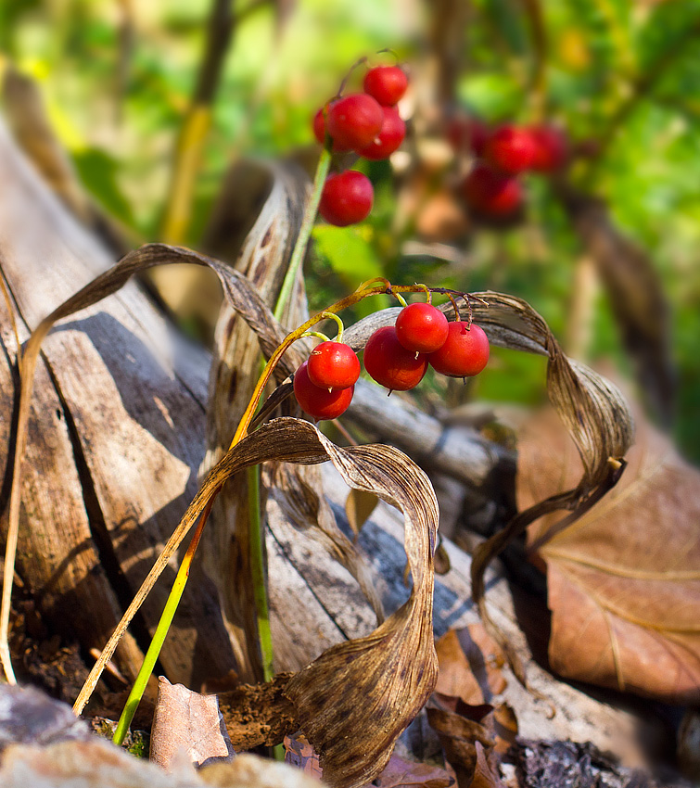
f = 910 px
How long would a straight line from the cluster of red berries at pixel (390, 359) to the curled dry leaf at pixel (571, 406) be in cm? Tell me briefly. Approximately 3.8 cm.
distance from camera to the curled dry leaf at pixel (571, 406) in cm? Tell me briefly. Close to 16.1 cm.
Tell me how far into the scene the surface at (337, 400) sits, measured from the camera. I need it in cm. Answer in a sentence. It's 14.2 cm away.
